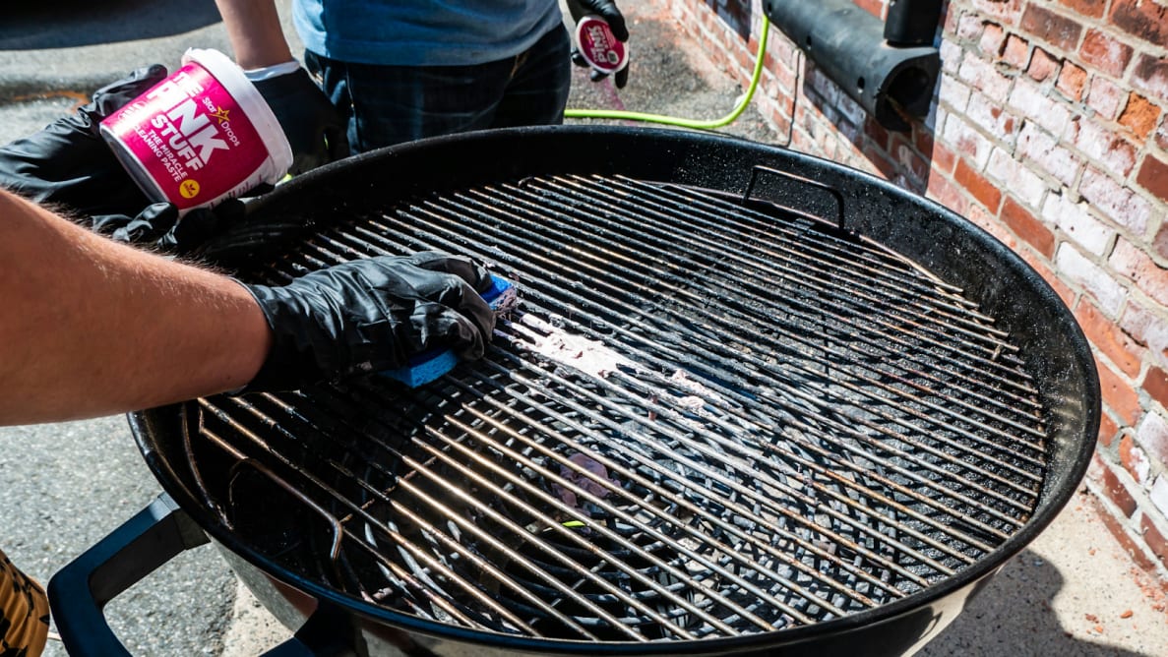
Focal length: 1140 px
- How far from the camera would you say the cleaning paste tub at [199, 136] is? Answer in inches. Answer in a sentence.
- The camera sees the cleaning paste tub at [199, 136] at a depth of 36.3 inches.
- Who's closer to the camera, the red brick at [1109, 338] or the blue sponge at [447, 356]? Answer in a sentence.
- Of the blue sponge at [447, 356] and the red brick at [1109, 338], the one nearer the lens is the blue sponge.
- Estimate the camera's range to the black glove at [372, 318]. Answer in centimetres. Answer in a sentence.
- The camera is separated from the black glove at [372, 318] by 84.8 centimetres.
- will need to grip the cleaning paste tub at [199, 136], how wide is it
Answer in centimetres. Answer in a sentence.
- Width-wise, the cleaning paste tub at [199, 136] comes in at 12.8 centimetres.
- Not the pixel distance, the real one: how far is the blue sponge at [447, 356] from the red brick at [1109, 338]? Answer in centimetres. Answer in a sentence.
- The blue sponge at [447, 356] and the red brick at [1109, 338] are 73.3 centimetres apart.
